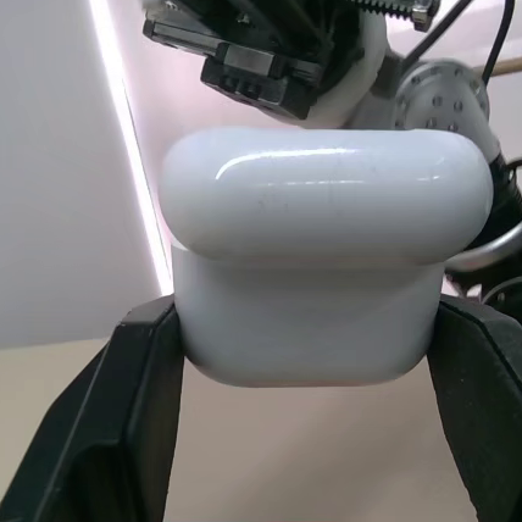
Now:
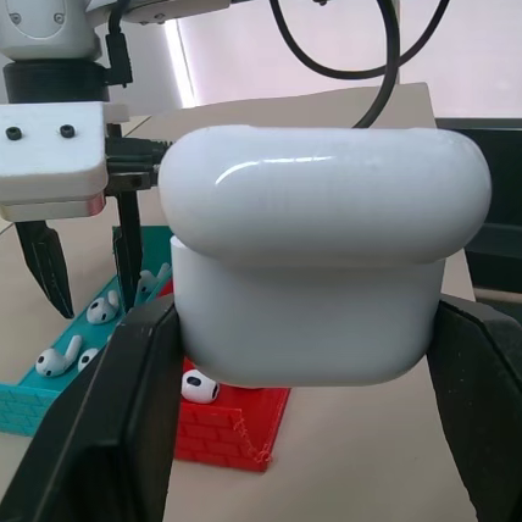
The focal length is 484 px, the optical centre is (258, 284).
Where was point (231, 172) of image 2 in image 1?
moved
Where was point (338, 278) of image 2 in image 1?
moved
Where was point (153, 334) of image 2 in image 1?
on the gripper
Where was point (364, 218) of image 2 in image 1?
moved
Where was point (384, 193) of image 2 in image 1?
moved
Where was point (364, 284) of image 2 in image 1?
moved
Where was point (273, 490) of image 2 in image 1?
out of view
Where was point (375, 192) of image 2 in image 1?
moved
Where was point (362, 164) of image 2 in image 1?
moved
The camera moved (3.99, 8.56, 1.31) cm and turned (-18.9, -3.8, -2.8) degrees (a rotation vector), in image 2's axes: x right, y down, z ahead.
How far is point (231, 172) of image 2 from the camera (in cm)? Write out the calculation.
In image 1: it moved, so can't triangulate
Depth ≈ 6.7 cm
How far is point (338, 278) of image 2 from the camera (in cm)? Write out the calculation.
In image 1: it moved, so can't triangulate
Depth ≈ 8.2 cm
